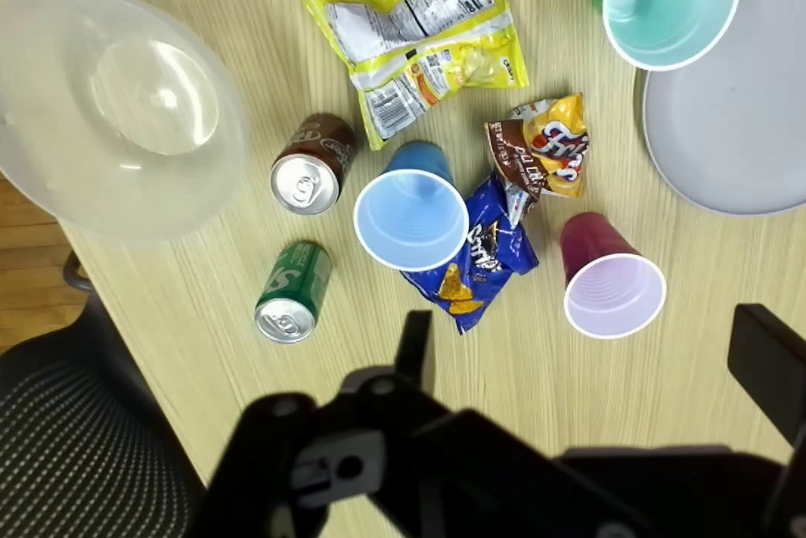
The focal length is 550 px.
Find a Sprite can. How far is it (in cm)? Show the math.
Location: (296, 275)
Endpoints: (268, 279), (322, 304)
Apparent size = sqrt((322 - 268)**2 + (304 - 279)**2) = 60 px
Physical size ~ 5.4 cm
Depth = focal length * physical size / apparent size = 550 * 5.4 / 60 = 49.5 cm
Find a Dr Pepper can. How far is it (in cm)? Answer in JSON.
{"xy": [315, 162], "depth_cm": 43.5}
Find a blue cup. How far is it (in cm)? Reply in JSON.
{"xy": [411, 220], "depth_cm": 51.8}
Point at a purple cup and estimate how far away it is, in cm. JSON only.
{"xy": [595, 250], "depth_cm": 50.6}
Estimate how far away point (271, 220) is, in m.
0.573
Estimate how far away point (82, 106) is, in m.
0.496
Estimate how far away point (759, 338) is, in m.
0.144
